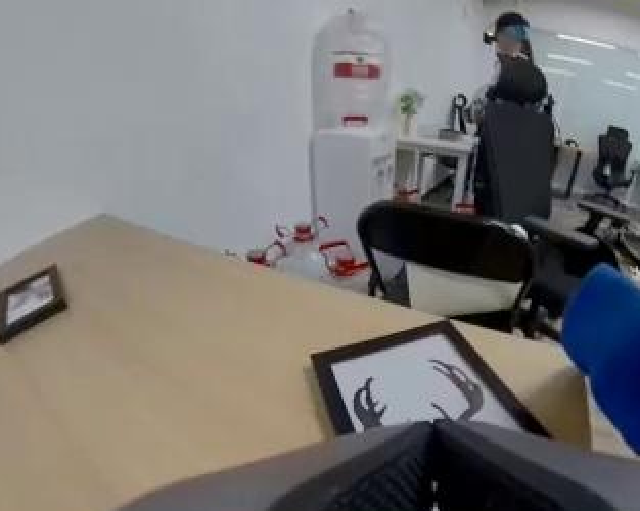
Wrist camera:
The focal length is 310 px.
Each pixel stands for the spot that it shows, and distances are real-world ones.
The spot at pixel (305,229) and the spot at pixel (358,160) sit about 37 centimetres from each other.
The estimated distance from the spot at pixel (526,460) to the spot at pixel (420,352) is 23 centimetres.
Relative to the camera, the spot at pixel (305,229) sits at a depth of 128 centimetres.
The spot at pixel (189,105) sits 89 centimetres from the camera.
